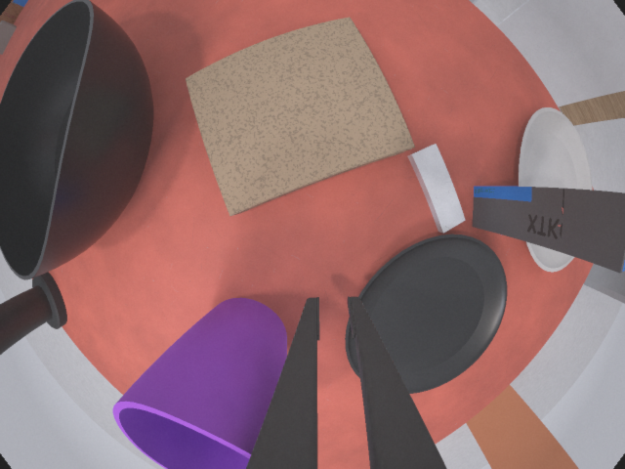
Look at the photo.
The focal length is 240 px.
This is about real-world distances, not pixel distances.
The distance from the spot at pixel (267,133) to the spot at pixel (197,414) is 15 cm.
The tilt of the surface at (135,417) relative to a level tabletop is 89°.
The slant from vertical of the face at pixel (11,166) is 5°.
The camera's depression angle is 80°.
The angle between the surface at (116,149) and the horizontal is 82°.
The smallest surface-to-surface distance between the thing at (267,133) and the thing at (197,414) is 6 cm.
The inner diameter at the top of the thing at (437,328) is 15 cm.
